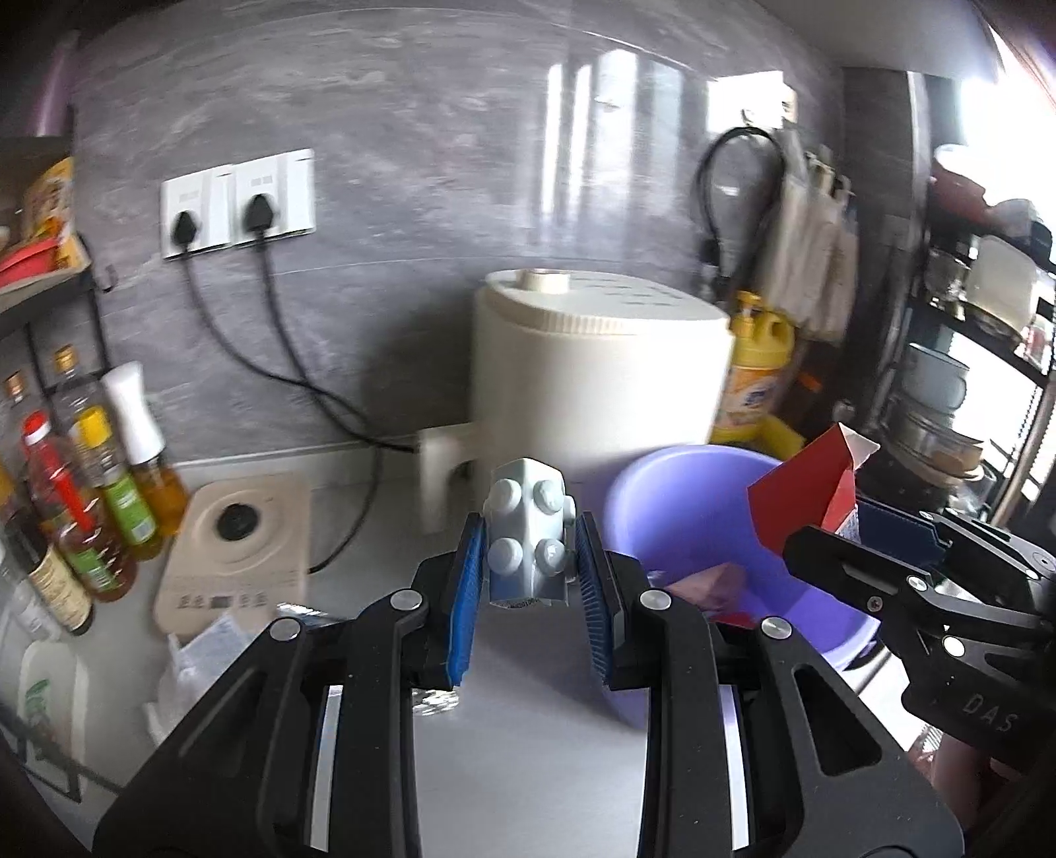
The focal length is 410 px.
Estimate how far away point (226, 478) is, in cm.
40.3
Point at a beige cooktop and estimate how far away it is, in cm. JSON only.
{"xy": [238, 561], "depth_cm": 30.7}
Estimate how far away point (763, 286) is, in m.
0.49
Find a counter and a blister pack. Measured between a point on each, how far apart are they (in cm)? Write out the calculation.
Counter: pixel (528, 758), depth ~ 21.7 cm
Blister pack: pixel (528, 535), depth ~ 10.5 cm
Gap in the image plane ~ 21.1 cm
Depth gap = 21.7 - 10.5 = 11.2 cm
Total distance = sqrt(gap in the image plane**2 + depth gap**2) = sqrt(21.1**2 + 11.2**2) = 23.9 cm
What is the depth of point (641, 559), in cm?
30.8
